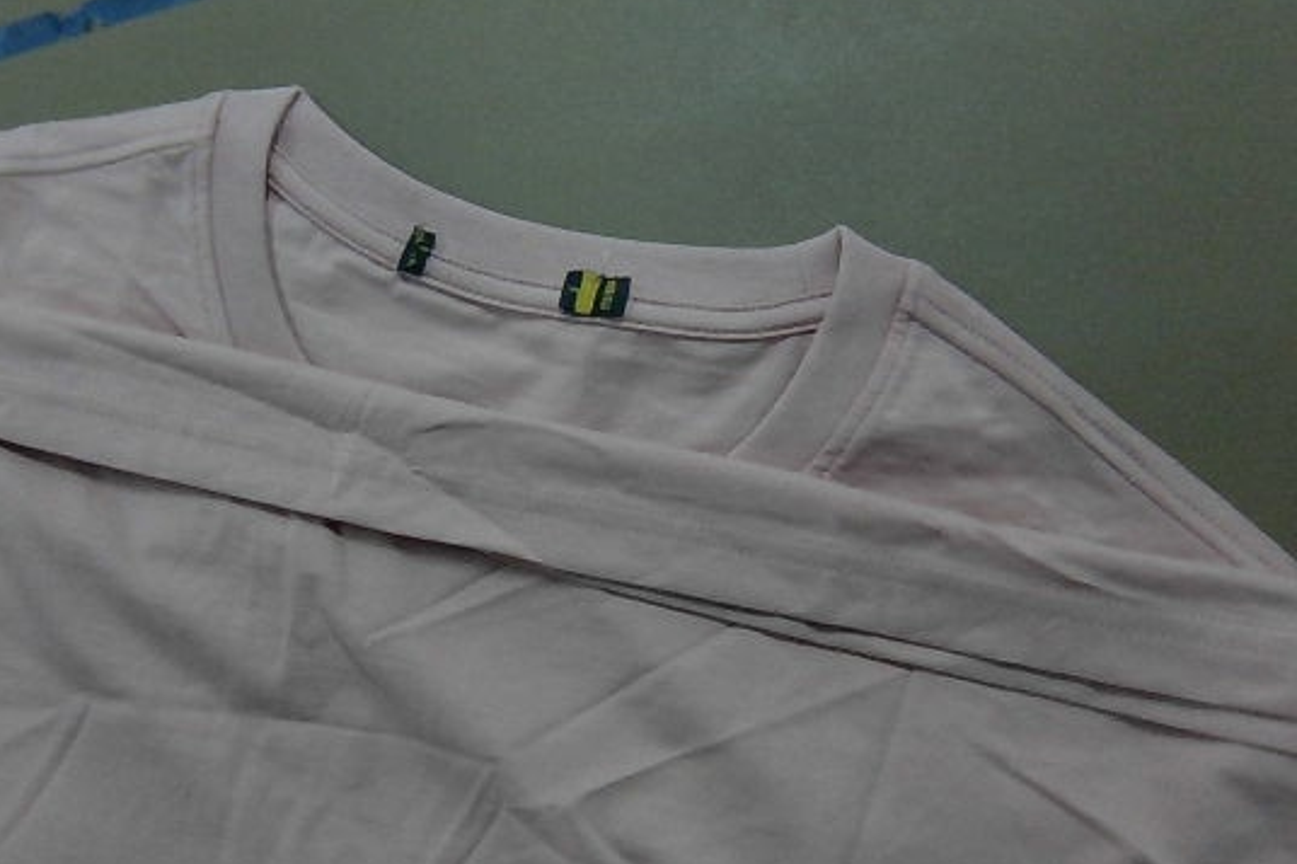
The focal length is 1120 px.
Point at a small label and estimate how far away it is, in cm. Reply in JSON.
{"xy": [589, 296], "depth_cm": 29.0}
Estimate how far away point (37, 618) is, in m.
0.310
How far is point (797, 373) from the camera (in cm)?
28.4
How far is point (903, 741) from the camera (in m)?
0.273
